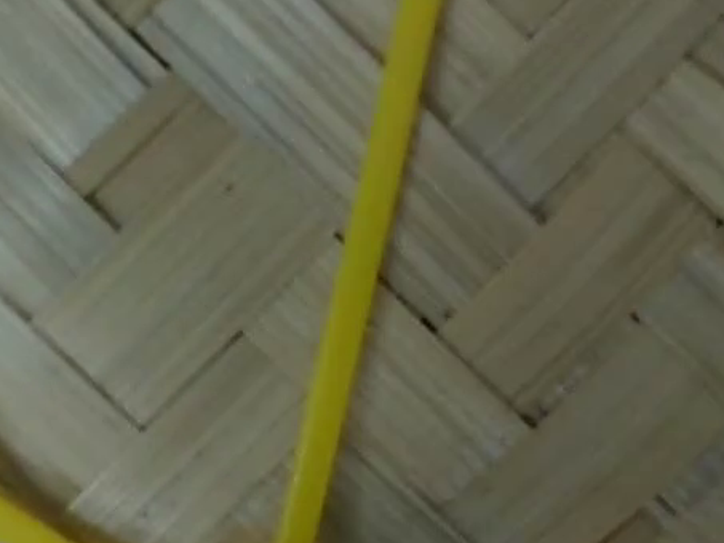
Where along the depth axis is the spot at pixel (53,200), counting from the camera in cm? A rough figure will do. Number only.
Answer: 16
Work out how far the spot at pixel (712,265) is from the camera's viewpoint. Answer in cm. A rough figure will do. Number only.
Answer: 17
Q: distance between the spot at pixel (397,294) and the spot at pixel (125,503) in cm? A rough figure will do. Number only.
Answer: 4
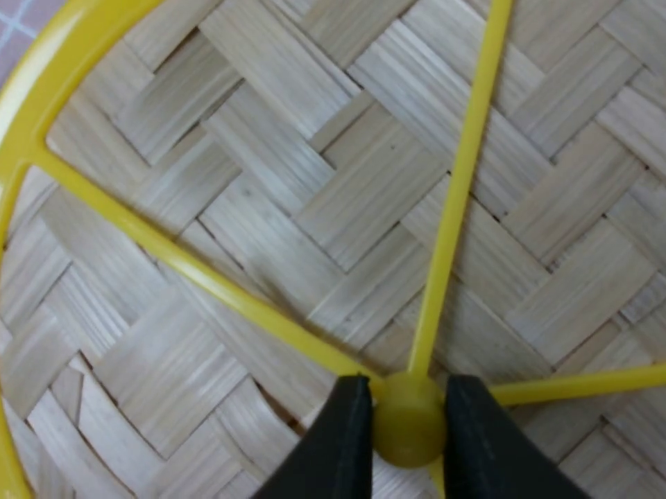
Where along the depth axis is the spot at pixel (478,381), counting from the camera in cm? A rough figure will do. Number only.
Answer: 11
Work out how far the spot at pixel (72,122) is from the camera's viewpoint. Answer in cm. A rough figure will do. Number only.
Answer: 16
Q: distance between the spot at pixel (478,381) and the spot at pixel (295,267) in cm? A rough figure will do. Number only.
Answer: 5
